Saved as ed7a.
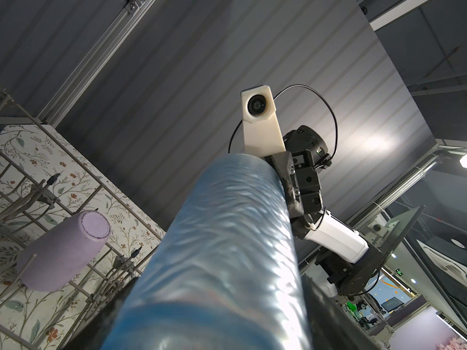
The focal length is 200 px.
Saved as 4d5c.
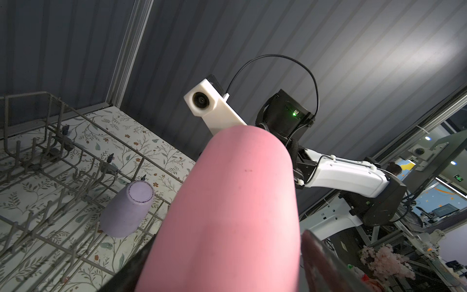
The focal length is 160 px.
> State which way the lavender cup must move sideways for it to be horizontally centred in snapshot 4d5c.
right
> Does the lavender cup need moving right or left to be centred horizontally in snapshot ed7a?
right
